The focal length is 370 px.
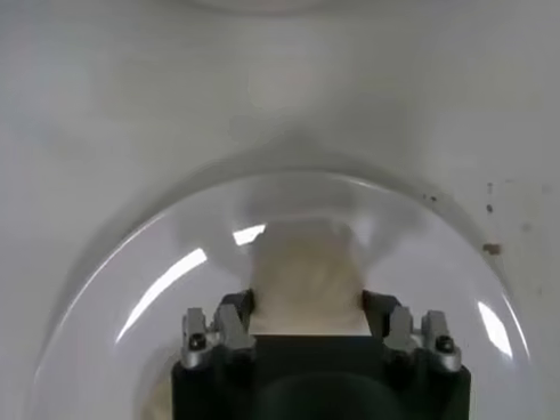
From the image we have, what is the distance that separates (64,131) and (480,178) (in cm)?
28.8

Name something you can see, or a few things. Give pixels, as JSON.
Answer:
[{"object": "baozi", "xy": [307, 280]}]

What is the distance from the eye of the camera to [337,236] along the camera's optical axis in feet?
0.788

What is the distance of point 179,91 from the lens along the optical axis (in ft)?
0.829

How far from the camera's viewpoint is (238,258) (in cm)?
23.9

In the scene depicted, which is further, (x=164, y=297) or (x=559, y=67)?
(x=559, y=67)

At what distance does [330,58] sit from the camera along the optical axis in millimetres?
261

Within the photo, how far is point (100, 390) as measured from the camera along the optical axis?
230 mm

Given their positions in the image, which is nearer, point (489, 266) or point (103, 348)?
point (103, 348)

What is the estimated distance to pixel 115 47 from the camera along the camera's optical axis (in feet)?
0.825

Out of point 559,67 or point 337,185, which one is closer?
point 337,185

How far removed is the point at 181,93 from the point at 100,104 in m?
0.053

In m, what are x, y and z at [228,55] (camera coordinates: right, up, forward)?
(-0.035, 0.105, 0.256)

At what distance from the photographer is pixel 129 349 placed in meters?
0.233

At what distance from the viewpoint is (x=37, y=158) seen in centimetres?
24.5

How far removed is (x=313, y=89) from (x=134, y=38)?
12.5 cm

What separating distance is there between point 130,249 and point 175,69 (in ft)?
0.403

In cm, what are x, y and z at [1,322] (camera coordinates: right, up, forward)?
(-17.5, -7.1, 23.8)
